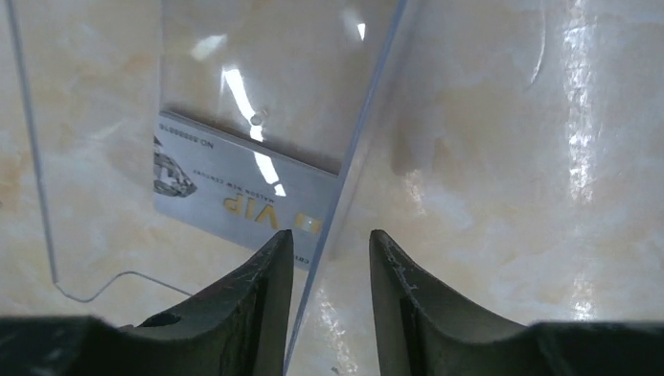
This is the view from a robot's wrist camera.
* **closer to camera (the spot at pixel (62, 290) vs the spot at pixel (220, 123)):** spot at pixel (220, 123)
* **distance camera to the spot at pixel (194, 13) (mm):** 156
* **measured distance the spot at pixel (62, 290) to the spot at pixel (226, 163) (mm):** 182
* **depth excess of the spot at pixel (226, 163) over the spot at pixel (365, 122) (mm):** 31
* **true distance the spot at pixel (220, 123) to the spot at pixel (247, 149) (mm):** 16
